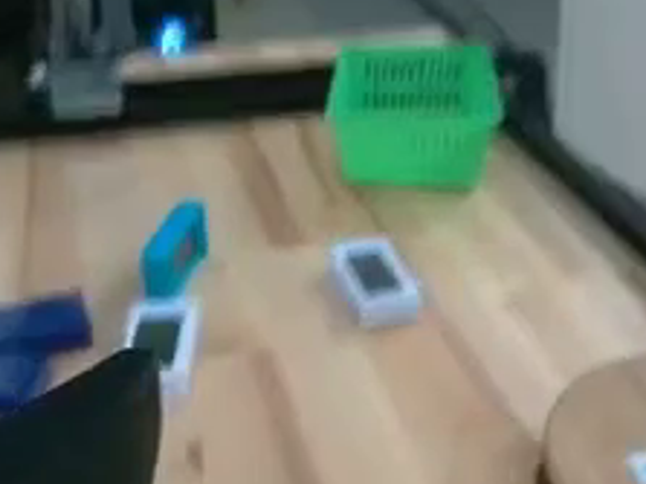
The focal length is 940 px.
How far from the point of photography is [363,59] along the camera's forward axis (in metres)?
0.73

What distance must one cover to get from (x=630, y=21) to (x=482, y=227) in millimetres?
350

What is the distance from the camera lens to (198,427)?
1.414 ft

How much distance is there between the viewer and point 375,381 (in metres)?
0.46

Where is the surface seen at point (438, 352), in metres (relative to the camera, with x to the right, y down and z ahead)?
(0.059, 0.056, 0.477)

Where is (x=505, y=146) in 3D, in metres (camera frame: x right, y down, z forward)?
(0.136, -0.071, 0.696)

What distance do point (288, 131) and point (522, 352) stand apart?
31.4 centimetres

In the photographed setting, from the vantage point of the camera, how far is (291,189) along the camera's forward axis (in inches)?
25.05

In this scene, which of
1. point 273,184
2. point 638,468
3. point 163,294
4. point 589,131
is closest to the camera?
point 589,131

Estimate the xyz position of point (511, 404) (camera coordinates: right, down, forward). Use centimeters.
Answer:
(8.9, 7.6, 44.1)

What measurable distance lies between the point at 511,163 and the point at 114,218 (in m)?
0.28

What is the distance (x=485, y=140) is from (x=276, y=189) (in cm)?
14.2

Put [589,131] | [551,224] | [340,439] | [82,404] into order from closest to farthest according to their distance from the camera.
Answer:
1. [82,404]
2. [589,131]
3. [340,439]
4. [551,224]

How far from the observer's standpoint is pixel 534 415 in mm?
432

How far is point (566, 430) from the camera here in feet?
1.23

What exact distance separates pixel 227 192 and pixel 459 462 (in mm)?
287

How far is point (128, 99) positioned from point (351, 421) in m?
0.39

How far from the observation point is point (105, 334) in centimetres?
49.3

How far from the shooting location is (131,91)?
2.464 ft

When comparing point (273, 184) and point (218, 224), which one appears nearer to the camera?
point (218, 224)

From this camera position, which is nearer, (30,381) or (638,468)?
(638,468)

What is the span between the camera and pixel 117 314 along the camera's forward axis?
0.51 m

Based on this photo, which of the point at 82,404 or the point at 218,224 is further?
the point at 218,224
